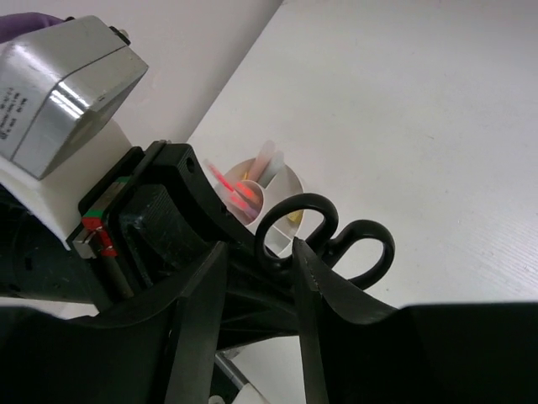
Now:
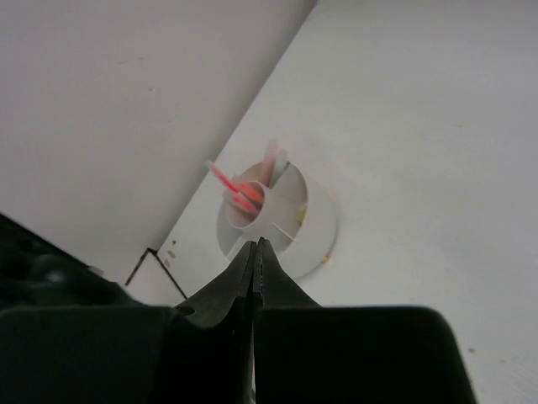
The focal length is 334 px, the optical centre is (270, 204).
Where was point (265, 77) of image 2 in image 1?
[238, 57]
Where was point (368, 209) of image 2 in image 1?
[349, 206]
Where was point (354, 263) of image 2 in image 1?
hidden
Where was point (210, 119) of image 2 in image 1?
[182, 100]
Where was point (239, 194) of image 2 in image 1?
[235, 192]
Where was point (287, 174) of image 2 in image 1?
[280, 174]
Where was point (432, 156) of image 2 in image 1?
[408, 162]
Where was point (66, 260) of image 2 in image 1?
moved
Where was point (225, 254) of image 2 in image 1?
hidden
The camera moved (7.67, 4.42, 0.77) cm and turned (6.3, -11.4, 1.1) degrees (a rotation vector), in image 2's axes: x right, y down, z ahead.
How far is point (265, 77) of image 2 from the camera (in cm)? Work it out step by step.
Same point in image 1: (238, 57)
Lens distortion: small
Without the rotation = (238, 57) rotated by (-6.3, 11.4, -1.1) degrees = (302, 99)
Parallax in x = 302 − 265 = 37 px
Pixels from centre = 302 − 270 = 32 px
Depth = (focal length × move right − pixels from centre × move ahead) / parallax = (334 × 7.67 − 32 × 0.77) / 37 = (2561.78 − 24.64) / 37 = 2537.14 / 37 = 68.6 cm
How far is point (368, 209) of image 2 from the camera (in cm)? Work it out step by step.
Same point in image 1: (349, 206)
Lens distortion: small
Without the rotation = (349, 206) rotated by (-6.3, 11.4, -1.1) degrees = (425, 242)
Parallax in x = 425 − 368 = 57 px
Pixels from centre = 425 − 270 = 155 px
Depth = (focal length × move right − pixels from centre × move ahead) / parallax = (334 × 7.67 − 155 × 0.77) / 57 = (2561.78 − 119.35) / 57 = 2442.43 / 57 = 42.8 cm
